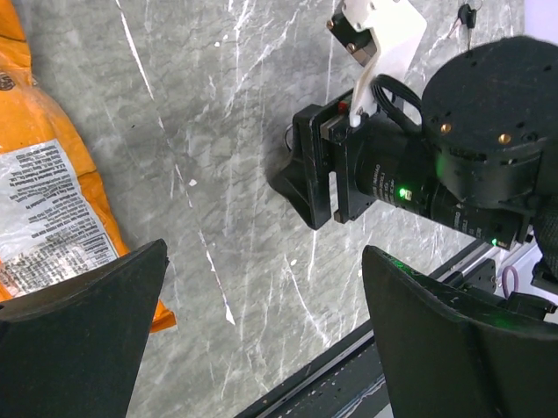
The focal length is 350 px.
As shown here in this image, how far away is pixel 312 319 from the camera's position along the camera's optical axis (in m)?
0.406

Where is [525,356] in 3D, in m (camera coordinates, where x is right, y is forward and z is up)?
(0.037, 0.051, -0.022)

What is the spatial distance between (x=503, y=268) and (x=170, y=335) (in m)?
0.610

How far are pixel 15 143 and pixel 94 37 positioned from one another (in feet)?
0.336

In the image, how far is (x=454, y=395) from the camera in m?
0.072

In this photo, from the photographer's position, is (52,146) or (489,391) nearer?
(489,391)

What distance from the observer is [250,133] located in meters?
0.327

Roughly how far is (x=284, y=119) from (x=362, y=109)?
0.132 metres

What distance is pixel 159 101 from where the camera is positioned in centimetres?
28.0

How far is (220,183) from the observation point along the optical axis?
1.045ft

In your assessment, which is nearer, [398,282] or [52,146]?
[398,282]

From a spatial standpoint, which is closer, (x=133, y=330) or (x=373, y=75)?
(x=133, y=330)

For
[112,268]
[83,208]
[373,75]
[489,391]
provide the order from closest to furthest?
1. [489,391]
2. [112,268]
3. [373,75]
4. [83,208]

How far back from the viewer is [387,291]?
114 mm

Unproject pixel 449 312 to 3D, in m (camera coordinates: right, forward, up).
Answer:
(0.039, 0.078, -0.024)

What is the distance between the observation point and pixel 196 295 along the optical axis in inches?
12.76

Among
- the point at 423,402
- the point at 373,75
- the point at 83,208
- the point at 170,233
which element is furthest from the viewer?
the point at 170,233

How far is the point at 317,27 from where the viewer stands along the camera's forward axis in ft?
1.137

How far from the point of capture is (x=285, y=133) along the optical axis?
0.346 m

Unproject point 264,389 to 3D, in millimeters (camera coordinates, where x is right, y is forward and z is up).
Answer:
(-16, 386, -204)

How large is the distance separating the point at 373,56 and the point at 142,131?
0.184 metres

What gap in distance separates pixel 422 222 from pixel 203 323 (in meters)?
0.330

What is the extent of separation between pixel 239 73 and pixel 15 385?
0.292m
